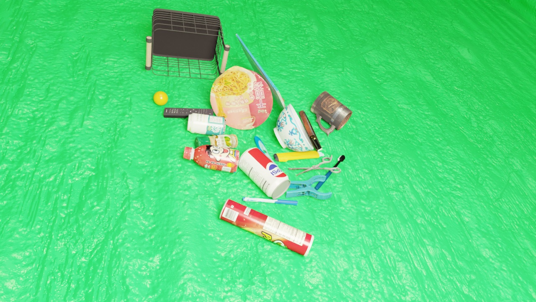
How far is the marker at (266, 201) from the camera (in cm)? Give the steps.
Opposite edges: (242, 199), (297, 203)
Real span across the view ≈ 13.8 cm
Span in the image = sqrt((297 - 242)^2 + (203 - 199)^2) = 55 px
Focal length ≈ 380 px
Distance = focal length * real span / span in the image = 380 * 13.8 / 55 = 95.3 cm
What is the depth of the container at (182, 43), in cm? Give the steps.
Opposite edges: (146, 46), (229, 46)
Real span across the view ≈ 25.6 cm
Span in the image = 229 - 146 = 83 px
Distance = focal length * real span / span in the image = 380 * 25.6 / 83 = 117.2 cm
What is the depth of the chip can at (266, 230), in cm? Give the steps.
Opposite edges: (222, 207), (311, 246)
Real span across the view ≈ 22.2 cm
Span in the image = sqrt((311 - 222)^2 + (246 - 207)^2) = 97 px
Distance = focal length * real span / span in the image = 380 * 22.2 / 97 = 87.0 cm
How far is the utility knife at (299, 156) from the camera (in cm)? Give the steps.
Opposite edges: (274, 158), (322, 153)
Real span across the view ≈ 13.9 cm
Span in the image = sqrt((322 - 274)^2 + (158 - 153)^2) = 48 px
Distance = focal length * real span / span in the image = 380 * 13.9 / 48 = 110.0 cm
